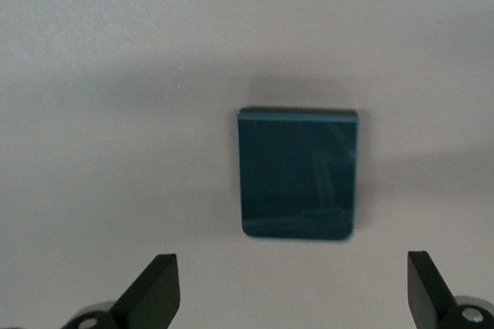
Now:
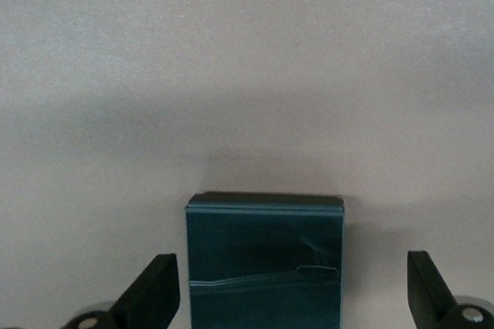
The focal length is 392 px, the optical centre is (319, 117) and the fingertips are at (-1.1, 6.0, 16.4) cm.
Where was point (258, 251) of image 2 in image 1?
[292, 148]
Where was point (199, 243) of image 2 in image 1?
[247, 143]
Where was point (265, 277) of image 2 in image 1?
[297, 167]
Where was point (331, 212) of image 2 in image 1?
[347, 118]
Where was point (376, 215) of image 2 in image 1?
[383, 124]
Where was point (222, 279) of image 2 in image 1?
[265, 170]
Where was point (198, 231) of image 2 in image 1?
[246, 133]
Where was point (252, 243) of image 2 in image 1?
[288, 142]
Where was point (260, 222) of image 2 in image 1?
[294, 126]
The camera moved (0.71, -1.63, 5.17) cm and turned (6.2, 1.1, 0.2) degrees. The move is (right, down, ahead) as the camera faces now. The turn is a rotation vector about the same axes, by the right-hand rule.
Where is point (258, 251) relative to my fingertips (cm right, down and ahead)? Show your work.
In image 1: (292, 148)
Lens distortion: small
Without the rotation = (292, 148) rotated by (-6.2, -1.1, -0.2) degrees = (284, 191)
Parallax in y = 191 − 251 = -60 px
Pixels from centre = 191 − 117 = 74 px
Depth = (focal length × move down − pixels from centre × move ahead) / parallax = (392 × (-1.63) − 74 × 5.17) / (-60) = (-638.96 − 382.58) / (-60) = -1021.54 / (-60) = 17.0 cm
Right of the camera = (x − centre x) × depth / focal length = (258 − 319) × 17.0 / 392 = -2.6 cm
Down from the camera = (y − centre y) × depth / focal length = (251 − 117) × 17.0 / 392 = 5.8 cm
From the fingertips = (right, down, depth) − fingertips = (-2.6, 5.8, 17.0) − (-1.1, 6.0, 16.4) = (-1.5, -0.2, 0.6) cm
Is that point where the fingertips would close? maybe
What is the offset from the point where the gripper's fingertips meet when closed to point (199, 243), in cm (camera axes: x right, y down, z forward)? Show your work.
In image 1: (247, 143)
Lens distortion: small
Without the rotation = (247, 143) rotated by (-6.2, -1.1, -0.2) degrees = (238, 187)
Parallax in y = 187 − 243 = -56 px
Pixels from centre = 187 − 117 = 70 px
Depth = (focal length × move down − pixels from centre × move ahead) / parallax = (392 × (-1.63) − 70 × 5.17) / (-56) = (-638.96 − 361.9) / (-56) = -1000.86 / (-56) = 17.9 cm
Right of the camera = (x − centre x) × depth / focal length = (199 − 319) × 17.9 / 392 = -5.5 cm
Down from the camera = (y − centre y) × depth / focal length = (243 − 117) × 17.9 / 392 = 5.8 cm
From the fingertips = (right, down, depth) − fingertips = (-5.5, 5.8, 17.9) − (-1.1, 6.0, 16.4) = (-4.4, -0.2, 1.5) cm
Is that point where the fingertips would close? no
